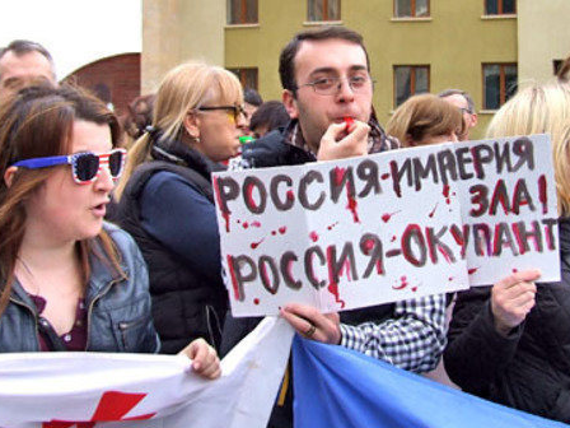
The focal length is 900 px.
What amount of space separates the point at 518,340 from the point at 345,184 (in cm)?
74

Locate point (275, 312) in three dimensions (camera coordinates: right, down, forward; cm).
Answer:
(-3, 28, 260)

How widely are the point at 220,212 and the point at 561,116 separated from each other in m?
1.29

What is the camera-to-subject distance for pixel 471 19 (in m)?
26.5

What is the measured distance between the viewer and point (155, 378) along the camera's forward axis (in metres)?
2.49

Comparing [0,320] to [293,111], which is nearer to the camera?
[0,320]

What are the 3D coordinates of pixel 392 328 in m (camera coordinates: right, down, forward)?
(0.33, 0.35, 2.78)

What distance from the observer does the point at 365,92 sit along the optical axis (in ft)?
9.84

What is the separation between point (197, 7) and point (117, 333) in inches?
1042

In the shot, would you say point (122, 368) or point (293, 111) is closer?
point (122, 368)

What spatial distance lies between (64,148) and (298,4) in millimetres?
25536

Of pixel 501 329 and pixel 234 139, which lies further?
pixel 234 139

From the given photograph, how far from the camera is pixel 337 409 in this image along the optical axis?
2.71m

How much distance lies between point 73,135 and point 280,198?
0.63m

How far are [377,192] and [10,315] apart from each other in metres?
1.07

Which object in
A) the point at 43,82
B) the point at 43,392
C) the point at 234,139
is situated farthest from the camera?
the point at 234,139

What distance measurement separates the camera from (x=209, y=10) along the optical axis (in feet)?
92.1

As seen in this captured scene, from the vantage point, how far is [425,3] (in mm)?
27035

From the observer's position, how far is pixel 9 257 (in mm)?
2563

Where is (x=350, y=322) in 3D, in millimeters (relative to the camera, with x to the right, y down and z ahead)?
(207, 344, 2854)

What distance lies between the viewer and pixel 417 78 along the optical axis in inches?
1052

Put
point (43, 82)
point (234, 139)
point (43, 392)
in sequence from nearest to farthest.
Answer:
point (43, 392) → point (43, 82) → point (234, 139)

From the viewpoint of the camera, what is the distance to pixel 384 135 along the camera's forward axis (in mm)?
3039
